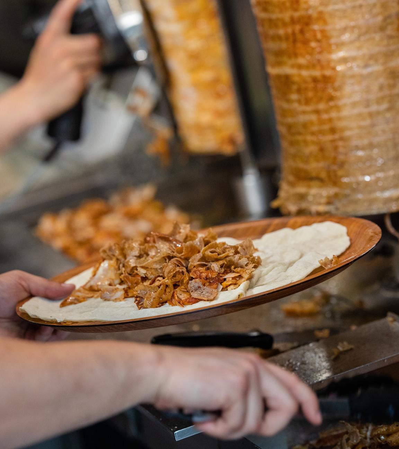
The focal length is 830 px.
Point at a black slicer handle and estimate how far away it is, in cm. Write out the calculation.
Position in the image: (215, 339)
Endpoints: (152, 339), (272, 340)
Span in pixels = sqrt((272 - 152)**2 + (340 - 339)**2) = 120 px
Actual span ~ 12.8 cm
Distance from the camera = focal length * actual span / span in pixels = 830 * 12.8 / 120 = 88.5 cm
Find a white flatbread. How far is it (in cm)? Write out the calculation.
Position in the image: (272, 273)
Endpoints: (27, 313), (348, 241)
Span in pixels = sqrt((348 - 27)**2 + (313 - 241)**2) = 329 px
Actual span ~ 31.6 cm
Distance from the camera = focal length * actual span / span in pixels = 830 * 31.6 / 329 = 79.7 cm
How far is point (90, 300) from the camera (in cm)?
82.2
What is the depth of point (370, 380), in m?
0.84
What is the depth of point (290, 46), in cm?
93.1
